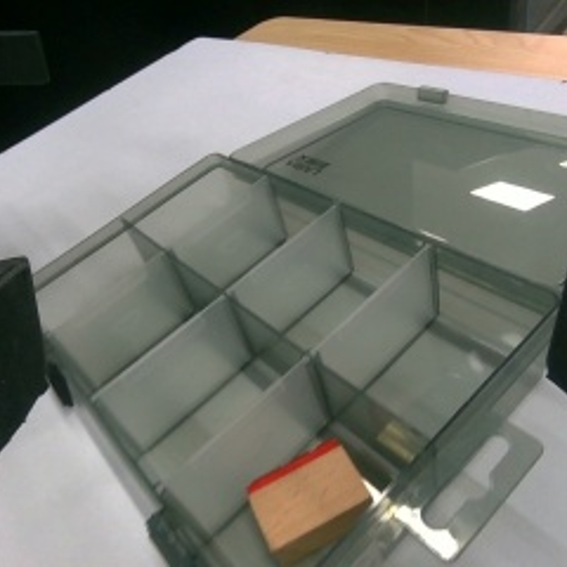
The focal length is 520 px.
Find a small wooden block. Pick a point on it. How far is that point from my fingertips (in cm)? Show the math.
Where the fingertips would meet: pixel (299, 313), depth ≈ 11.2 cm
Small wooden block: pixel (310, 499), depth ≈ 16.0 cm
Ahead = object depth − fingertip depth = 16.0 − 11.2 = 4.8 cm
Right of the fingertips ≈ 0.7 cm
Down from the fingertips ≈ 6.1 cm
Total distance = √(ahead² + right² + down²) = √(4.8² + 0.7² + 6.1²) = 7.8 cm
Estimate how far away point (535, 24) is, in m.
1.44
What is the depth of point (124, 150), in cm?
42.3
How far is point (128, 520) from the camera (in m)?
0.19
